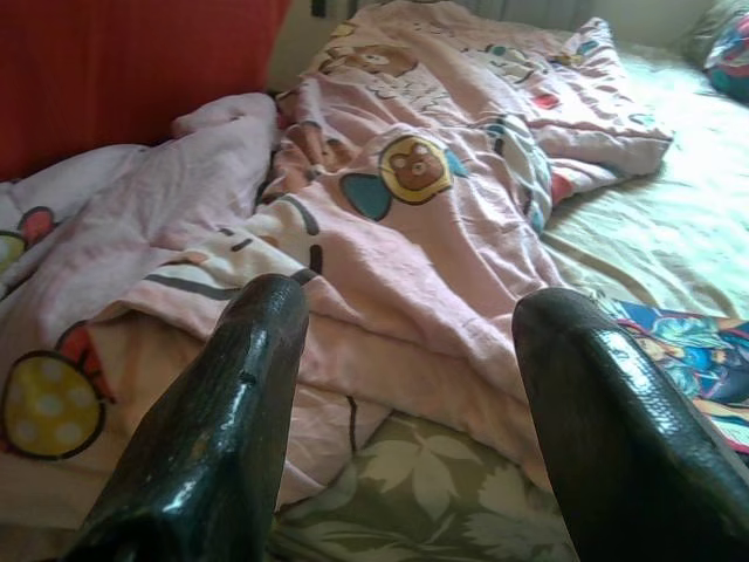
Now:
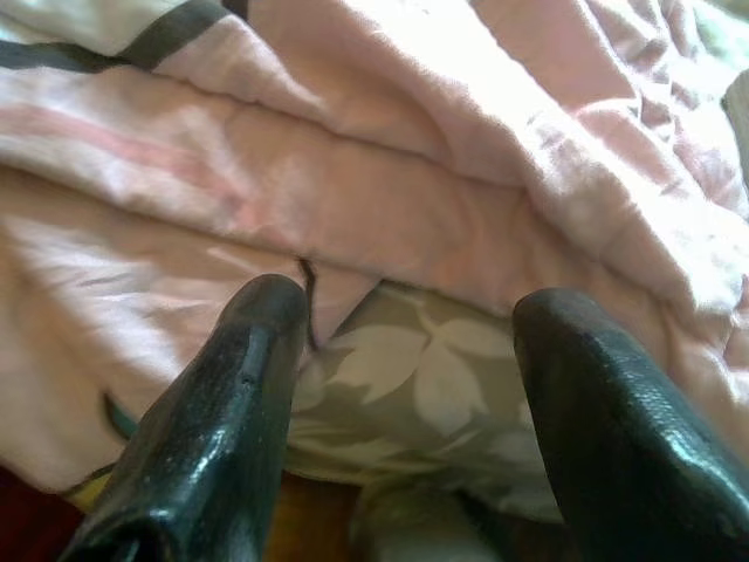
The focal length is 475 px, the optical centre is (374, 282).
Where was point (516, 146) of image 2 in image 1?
[458, 336]
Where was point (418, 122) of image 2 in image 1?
[410, 325]
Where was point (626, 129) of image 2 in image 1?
hidden
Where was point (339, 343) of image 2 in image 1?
[368, 452]
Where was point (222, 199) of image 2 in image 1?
[310, 363]
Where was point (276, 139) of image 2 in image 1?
[338, 334]
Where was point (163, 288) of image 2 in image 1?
hidden
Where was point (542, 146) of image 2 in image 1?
[471, 336]
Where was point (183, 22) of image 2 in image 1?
[295, 279]
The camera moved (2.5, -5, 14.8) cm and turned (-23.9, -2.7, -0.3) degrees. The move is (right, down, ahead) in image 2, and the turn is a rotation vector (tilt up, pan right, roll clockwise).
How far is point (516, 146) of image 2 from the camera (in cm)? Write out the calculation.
Match in image 1: (458, 336)
Lens distortion: small
Corrected for the turn = (458, 336) rotated by (23.9, 2.7, 0.3) degrees = (486, 133)
Shift in x = 486 − 516 = -30 px
Pixels from centre = 486 − 374 = 112 px
Depth = (focal length × move right − pixels from centre × move ahead) / shift = (475 × 2.5 − 112 × 14.8) / (-30) = (1187.5 − 1657.6) / (-30) = -470.1 / (-30) = 15.7 cm
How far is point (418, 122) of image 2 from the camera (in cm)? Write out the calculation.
Match in image 1: (410, 325)
Lens distortion: small
Corrected for the turn = (410, 325) rotated by (23.9, 2.7, 0.3) degrees = (436, 121)
Shift in x = 436 − 418 = 18 px
Pixels from centre = 436 − 374 = 62 px
Depth = (focal length × move right − pixels from centre × move ahead) / shift = (475 × 2.5 − 62 × 14.8) / 18 = (1187.5 − 917.6) / 18 = 269.9 / 18 = 15.0 cm
